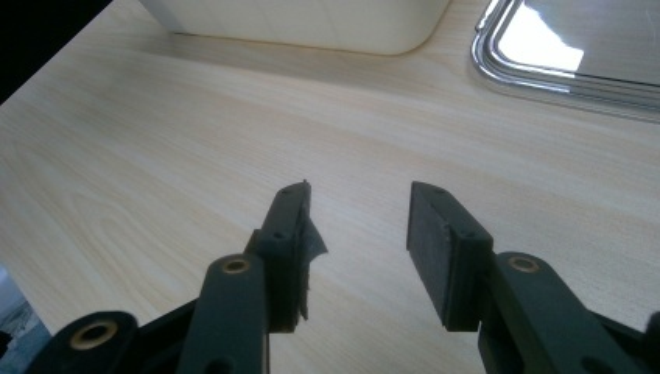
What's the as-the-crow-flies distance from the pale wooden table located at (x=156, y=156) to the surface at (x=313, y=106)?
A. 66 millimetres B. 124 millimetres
B. 124 millimetres
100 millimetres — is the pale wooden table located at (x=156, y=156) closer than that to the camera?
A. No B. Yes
A. No
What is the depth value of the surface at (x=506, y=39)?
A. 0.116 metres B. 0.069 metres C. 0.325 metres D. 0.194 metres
D. 0.194 metres
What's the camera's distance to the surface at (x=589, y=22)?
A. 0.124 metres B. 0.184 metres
B. 0.184 metres
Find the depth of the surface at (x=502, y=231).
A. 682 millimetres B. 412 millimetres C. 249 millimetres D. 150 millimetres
D. 150 millimetres
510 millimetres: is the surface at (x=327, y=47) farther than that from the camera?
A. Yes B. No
B. No
